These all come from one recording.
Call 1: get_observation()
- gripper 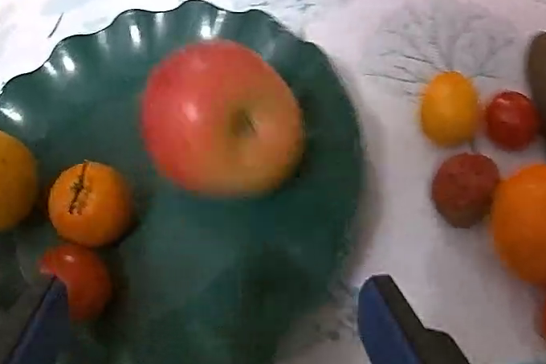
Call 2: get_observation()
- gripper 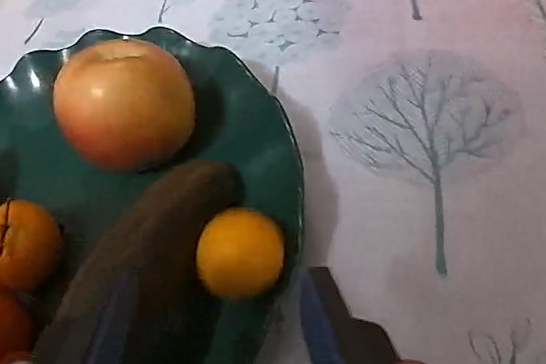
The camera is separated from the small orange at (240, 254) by 17 centimetres.
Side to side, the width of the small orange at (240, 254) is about 3 centimetres.
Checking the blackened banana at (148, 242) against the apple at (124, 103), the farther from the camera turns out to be the apple.
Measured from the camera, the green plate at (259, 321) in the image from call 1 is 18 centimetres away.
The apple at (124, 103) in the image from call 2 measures 6 centimetres across.
